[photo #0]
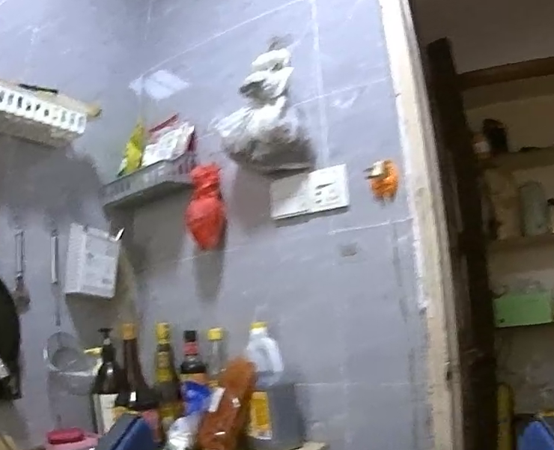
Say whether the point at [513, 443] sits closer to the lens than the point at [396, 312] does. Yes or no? no
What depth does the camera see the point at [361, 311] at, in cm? 84.9 cm.
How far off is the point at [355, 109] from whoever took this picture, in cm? 92.2 cm.
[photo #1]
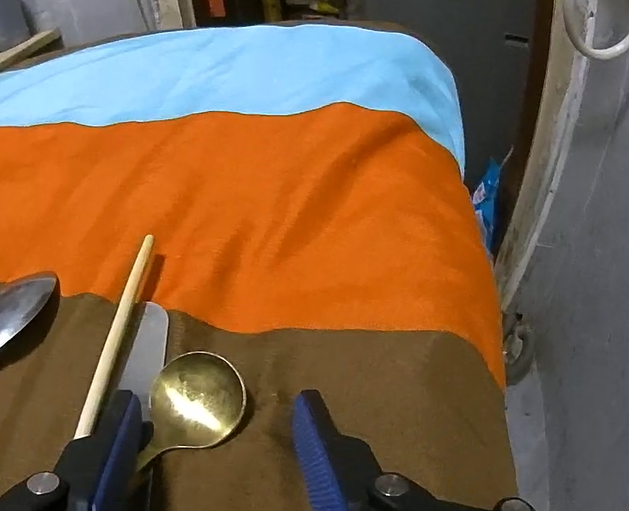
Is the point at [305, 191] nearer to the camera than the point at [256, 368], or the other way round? The point at [256, 368] is closest.
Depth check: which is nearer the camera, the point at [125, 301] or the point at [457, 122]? The closer one is the point at [125, 301].
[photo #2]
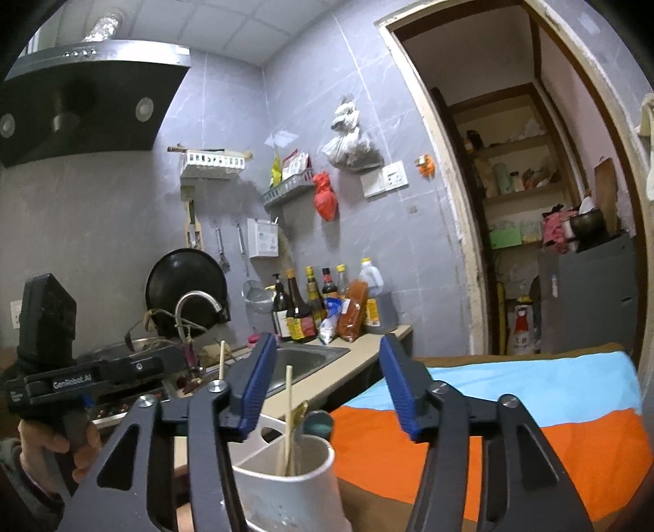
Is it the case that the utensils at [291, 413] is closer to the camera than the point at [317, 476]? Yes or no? no
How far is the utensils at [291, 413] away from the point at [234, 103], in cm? About 135.4 cm apart.
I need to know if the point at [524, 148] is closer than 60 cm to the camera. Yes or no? no
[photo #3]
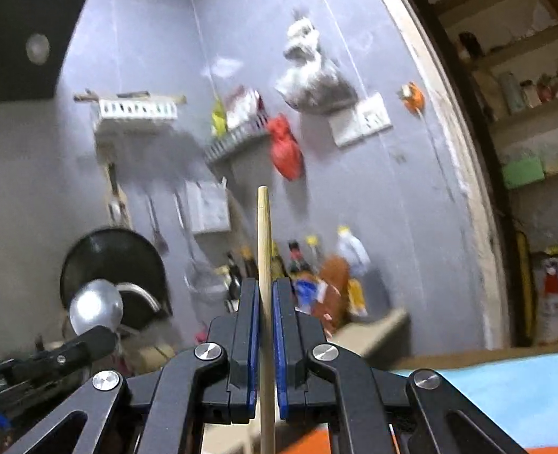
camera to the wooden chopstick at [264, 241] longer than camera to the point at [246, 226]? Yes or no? no
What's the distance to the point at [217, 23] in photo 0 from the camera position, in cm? Roughly 118.8 cm.
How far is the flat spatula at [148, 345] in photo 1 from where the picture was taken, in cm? Somewhere near 13.7 cm.
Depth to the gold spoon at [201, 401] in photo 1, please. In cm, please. It's about 11.9 cm away.
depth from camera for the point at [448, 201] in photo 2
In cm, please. The depth is 68.3 cm.
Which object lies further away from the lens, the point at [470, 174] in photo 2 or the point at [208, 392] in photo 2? That's the point at [470, 174] in photo 2.
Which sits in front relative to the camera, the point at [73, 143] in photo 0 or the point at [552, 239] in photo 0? Going with the point at [73, 143] in photo 0.
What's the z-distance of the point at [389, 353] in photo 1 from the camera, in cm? Approximately 14.0 cm.
